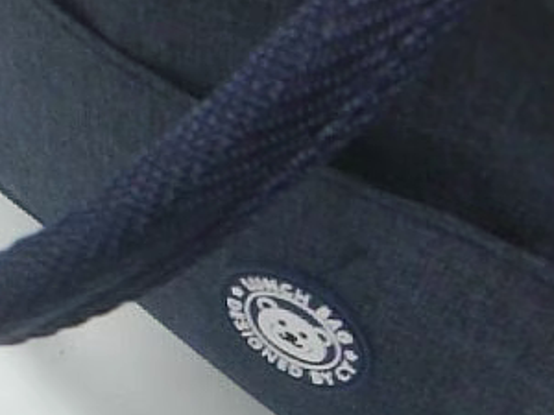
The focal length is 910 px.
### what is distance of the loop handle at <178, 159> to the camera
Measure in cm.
10.6 centimetres

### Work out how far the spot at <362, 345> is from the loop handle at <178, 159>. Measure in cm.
8.6 centimetres

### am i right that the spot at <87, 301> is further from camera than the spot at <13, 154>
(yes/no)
no

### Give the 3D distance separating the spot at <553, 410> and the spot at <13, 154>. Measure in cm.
14.4 centimetres

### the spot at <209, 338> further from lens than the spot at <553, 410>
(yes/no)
yes

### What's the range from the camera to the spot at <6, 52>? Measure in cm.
19.6 centimetres

